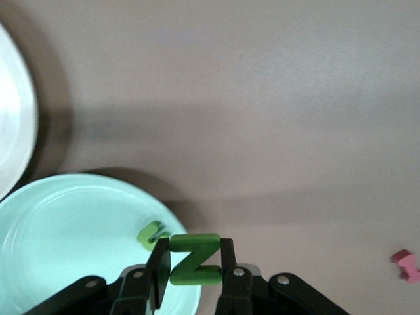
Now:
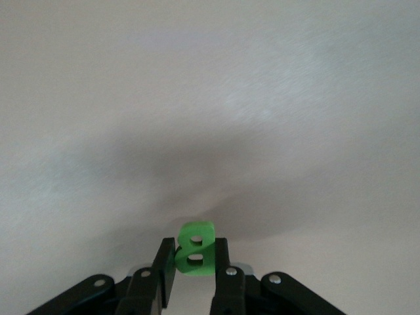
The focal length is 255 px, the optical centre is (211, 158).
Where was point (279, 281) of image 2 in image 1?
on the gripper
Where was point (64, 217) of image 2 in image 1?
[355, 71]
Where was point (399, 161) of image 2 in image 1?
out of view
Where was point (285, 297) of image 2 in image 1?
on the gripper
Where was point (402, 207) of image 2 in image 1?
out of view
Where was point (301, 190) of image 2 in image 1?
out of view
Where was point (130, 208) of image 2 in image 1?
[410, 83]
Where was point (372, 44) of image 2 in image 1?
out of view
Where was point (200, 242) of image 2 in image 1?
moved
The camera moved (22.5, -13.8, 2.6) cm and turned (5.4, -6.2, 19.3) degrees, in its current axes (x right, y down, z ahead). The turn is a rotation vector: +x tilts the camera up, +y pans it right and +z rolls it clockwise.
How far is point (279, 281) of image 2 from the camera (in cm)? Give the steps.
In image 1: it moves with the camera, so can't triangulate
Depth ~ 10.6 cm
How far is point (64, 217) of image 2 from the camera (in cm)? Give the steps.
In image 1: (355, 71)
Lens distortion: small
Without the rotation = (355, 71) rotated by (-5.4, 6.2, -19.3) degrees = (352, 44)
Shift in x = 352 - 64 = 288 px
Pixels from centre = 352 - 211 = 141 px
Depth = (focal length * move right - pixels from centre * move ahead) / shift = (255 * 22.5 - 141 * 2.6) / 288 = (5737.5 - 366.6) / 288 = 5370.9 / 288 = 18.6 cm
